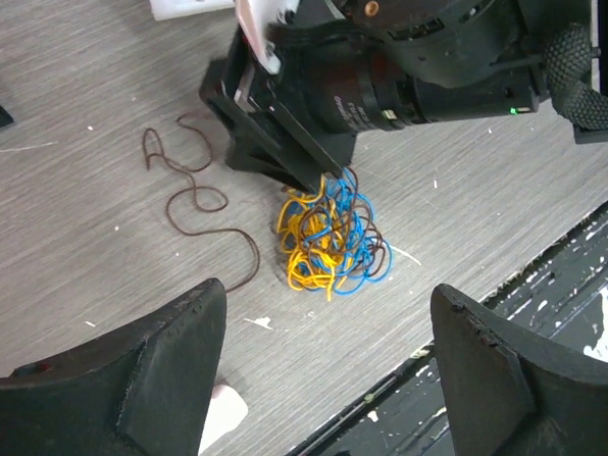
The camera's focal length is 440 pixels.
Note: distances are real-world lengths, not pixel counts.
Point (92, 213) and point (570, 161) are 0.435 m apart.
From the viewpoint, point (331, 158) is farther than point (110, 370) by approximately 0.169 m.
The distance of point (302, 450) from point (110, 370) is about 0.321 m.
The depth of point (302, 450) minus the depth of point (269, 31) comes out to 0.154 m.
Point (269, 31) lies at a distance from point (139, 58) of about 0.172 m.
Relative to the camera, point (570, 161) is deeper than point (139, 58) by 0.094 m.
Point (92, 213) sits 0.322 m from the camera.
